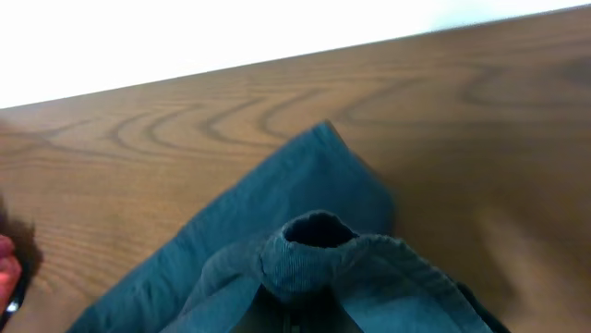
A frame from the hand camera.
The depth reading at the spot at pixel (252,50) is 420mm.
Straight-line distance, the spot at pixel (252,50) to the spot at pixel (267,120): 108mm.
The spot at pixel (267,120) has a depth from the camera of 396mm.
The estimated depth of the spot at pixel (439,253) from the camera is 268mm.
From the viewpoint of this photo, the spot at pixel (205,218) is 358mm away.
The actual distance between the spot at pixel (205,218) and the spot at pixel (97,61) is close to 343mm.
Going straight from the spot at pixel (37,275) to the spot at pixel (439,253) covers 553mm.
